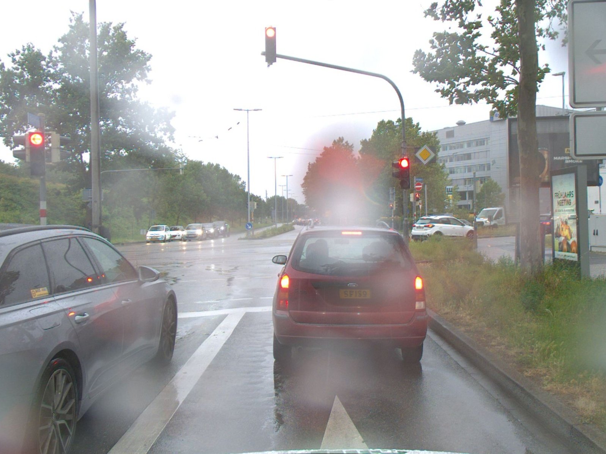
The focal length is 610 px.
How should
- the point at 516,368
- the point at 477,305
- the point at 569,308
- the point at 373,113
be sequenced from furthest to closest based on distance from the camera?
the point at 373,113 → the point at 477,305 → the point at 569,308 → the point at 516,368

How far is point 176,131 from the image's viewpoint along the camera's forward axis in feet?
215

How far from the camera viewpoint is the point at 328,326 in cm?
601

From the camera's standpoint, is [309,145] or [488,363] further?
[488,363]

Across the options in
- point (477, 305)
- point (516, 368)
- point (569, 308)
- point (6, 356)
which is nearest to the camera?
point (6, 356)

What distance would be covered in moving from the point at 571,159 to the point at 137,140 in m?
61.9

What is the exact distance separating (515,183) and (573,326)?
168cm

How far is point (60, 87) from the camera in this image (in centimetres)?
6468

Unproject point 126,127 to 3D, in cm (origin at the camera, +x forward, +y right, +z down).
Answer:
(6844, -1951, -1048)

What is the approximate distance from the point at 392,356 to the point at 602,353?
228cm

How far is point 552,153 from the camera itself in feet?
22.6

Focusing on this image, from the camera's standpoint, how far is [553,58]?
680 centimetres

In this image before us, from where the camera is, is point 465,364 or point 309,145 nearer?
point 309,145

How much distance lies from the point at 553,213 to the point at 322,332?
10.0 feet

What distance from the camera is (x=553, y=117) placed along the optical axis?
6863 mm

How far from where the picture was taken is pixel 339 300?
6096 millimetres

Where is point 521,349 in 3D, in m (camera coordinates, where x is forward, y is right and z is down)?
(6.48, 2.34, 1.26)

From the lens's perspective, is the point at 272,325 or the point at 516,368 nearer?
the point at 272,325

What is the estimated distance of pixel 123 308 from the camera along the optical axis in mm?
4842

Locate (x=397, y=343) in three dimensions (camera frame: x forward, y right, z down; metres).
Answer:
(6.07, 0.95, 1.11)

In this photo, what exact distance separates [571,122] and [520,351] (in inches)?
99.5

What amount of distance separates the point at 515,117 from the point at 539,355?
2.62 metres

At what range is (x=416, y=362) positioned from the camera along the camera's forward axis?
6.18 meters
